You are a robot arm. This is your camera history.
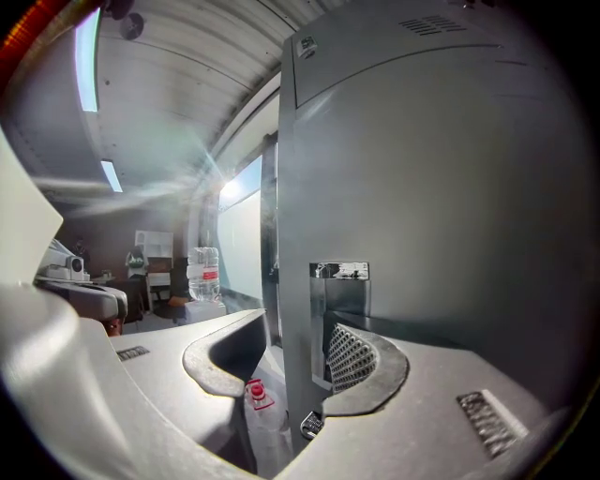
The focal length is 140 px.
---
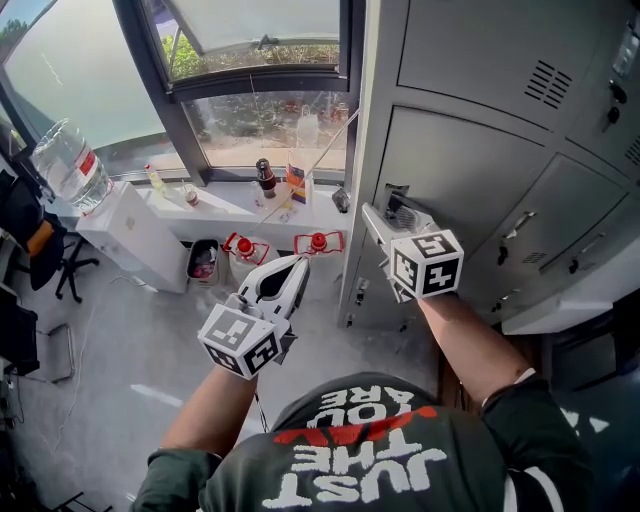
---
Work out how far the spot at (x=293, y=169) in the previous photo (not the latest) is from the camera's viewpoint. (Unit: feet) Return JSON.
{"result_ft": 0.4}
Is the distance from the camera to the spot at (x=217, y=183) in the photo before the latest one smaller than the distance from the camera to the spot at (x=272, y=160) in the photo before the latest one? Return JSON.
{"result": false}
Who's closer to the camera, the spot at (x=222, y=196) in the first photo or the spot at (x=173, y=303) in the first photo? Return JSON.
{"result": "spot at (x=173, y=303) in the first photo"}
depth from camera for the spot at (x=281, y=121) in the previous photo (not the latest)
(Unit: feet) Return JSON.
{"result_ft": 0.5}
